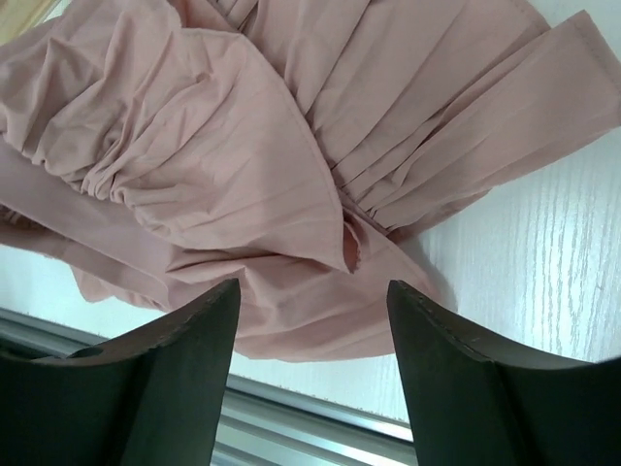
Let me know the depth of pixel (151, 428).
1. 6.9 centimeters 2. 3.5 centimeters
1
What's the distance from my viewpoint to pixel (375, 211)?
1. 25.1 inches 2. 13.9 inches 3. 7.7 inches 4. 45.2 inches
3
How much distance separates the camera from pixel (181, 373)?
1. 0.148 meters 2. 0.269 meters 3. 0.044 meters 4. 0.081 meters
4
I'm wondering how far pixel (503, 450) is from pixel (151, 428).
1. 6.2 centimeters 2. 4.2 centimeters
1
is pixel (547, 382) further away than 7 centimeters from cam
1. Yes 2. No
2
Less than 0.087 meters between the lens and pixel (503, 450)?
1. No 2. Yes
2
